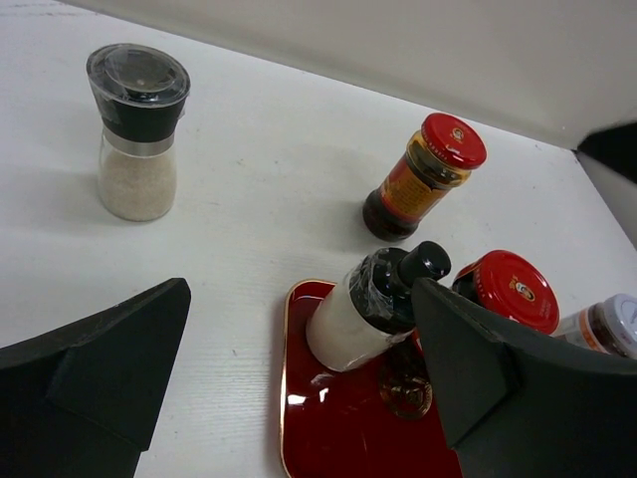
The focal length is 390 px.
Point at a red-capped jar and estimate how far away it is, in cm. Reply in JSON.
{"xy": [443, 153], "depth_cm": 33.4}
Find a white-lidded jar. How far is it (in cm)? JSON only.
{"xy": [604, 328], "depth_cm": 37.1}
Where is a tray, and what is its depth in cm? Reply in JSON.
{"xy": [339, 428], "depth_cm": 30.4}
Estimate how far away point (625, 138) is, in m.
0.203
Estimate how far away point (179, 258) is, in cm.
33.5
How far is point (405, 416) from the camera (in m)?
0.328
